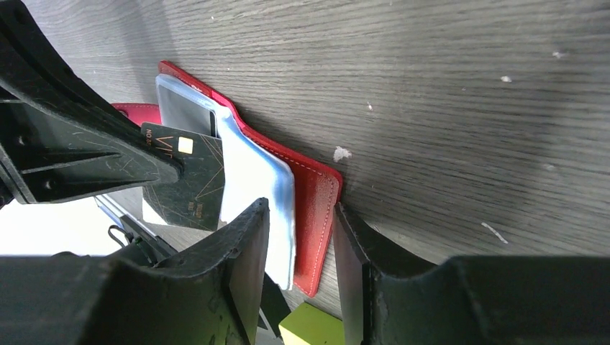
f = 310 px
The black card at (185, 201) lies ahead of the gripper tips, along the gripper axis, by 3.8 cm.
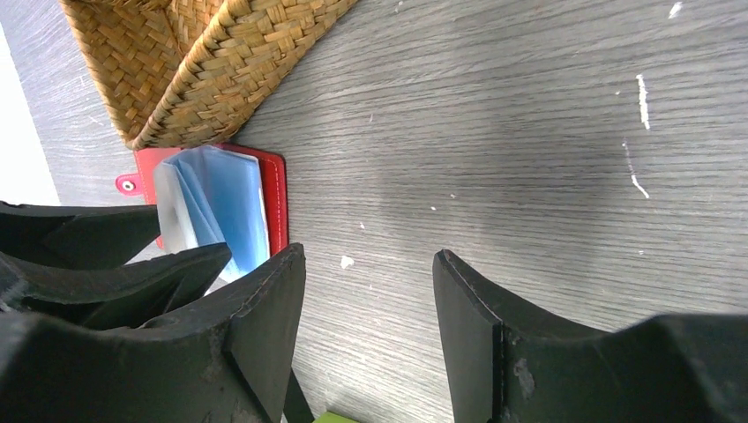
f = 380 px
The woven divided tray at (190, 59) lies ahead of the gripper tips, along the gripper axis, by 5.7 cm.
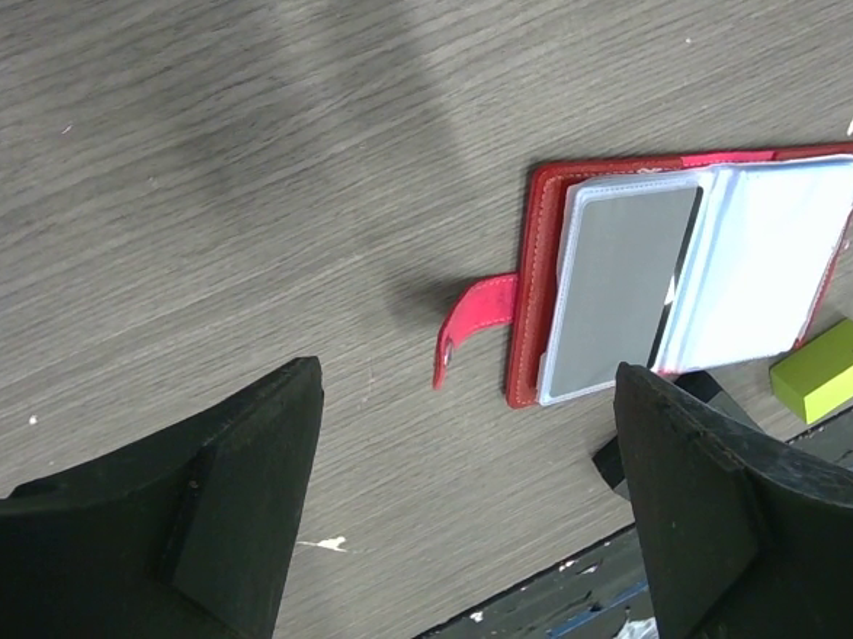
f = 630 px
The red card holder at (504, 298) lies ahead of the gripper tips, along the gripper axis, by 6.6 cm.
